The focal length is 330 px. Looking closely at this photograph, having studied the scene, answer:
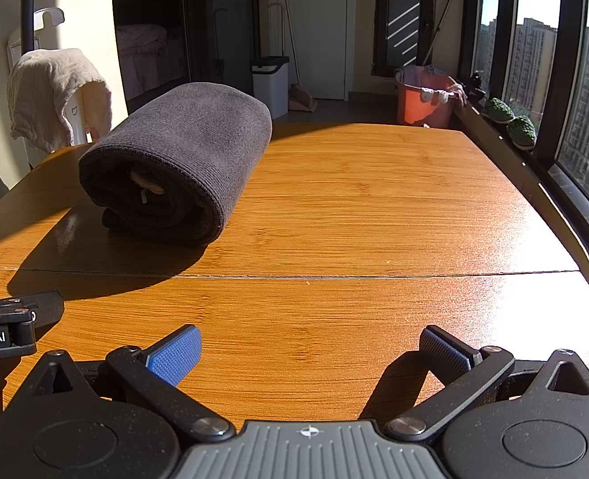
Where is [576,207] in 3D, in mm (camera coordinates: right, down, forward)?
(891, -110, 782)

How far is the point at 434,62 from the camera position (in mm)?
2117

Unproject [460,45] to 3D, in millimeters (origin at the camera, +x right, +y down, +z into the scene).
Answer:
(1217, -1461, 1972)

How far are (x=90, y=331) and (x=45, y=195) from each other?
0.240m

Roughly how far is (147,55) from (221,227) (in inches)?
84.68

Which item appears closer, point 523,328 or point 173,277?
point 523,328

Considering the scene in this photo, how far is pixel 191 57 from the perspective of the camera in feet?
4.987

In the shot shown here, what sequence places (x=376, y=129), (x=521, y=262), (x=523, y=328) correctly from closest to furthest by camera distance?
(x=523, y=328) < (x=521, y=262) < (x=376, y=129)

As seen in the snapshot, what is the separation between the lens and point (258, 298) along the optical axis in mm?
182

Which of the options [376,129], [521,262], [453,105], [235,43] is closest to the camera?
[521,262]

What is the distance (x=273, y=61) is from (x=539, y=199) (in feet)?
5.688

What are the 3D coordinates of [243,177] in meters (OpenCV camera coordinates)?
(-0.035, -0.042, 0.222)

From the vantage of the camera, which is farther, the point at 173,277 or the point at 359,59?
the point at 359,59

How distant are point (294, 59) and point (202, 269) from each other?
96.27 inches

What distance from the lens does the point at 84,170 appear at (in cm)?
19.4

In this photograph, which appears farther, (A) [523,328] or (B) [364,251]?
(B) [364,251]

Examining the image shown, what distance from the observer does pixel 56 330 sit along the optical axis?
161 mm

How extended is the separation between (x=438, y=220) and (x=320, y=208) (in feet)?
0.292

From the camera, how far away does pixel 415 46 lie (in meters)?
2.089

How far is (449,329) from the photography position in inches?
6.20

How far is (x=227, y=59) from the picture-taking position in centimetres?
198.6

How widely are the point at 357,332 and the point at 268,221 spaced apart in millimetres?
109

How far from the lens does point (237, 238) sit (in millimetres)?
224
